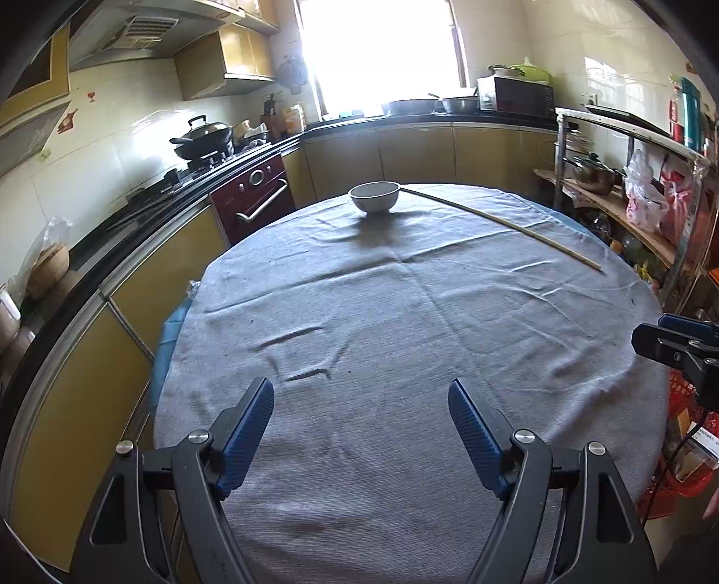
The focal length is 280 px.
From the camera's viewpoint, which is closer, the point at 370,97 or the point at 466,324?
the point at 466,324

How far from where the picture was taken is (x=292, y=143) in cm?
123.5

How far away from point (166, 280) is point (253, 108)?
1.846 meters

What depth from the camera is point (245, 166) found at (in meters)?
0.819

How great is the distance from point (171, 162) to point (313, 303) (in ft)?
4.311

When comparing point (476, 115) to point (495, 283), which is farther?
point (476, 115)

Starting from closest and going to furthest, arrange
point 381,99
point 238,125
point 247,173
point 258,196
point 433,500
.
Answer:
point 433,500 → point 247,173 → point 258,196 → point 238,125 → point 381,99

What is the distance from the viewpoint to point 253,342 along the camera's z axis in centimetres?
35.6

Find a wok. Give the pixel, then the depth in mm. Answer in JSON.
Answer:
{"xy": [205, 137], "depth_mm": 875}

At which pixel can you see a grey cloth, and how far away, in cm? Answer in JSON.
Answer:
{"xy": [405, 315], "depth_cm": 34.8}

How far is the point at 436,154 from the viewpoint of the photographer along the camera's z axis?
133.8 centimetres

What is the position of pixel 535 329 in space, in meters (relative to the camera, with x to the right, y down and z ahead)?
(0.215, 0.025, 0.288)

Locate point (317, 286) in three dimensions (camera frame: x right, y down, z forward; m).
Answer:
(-0.066, -0.035, 0.427)

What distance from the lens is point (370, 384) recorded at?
280mm

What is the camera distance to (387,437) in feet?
0.765

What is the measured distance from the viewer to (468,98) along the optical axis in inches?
51.30

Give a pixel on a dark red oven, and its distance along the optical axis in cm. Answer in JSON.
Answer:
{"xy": [256, 198], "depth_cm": 90.1}

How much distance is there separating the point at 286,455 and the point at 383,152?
5.094 ft

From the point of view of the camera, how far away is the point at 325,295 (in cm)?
40.6

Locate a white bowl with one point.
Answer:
(374, 196)

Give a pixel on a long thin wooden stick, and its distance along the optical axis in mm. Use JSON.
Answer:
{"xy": [503, 223], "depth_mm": 494}

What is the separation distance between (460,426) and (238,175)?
0.957 metres
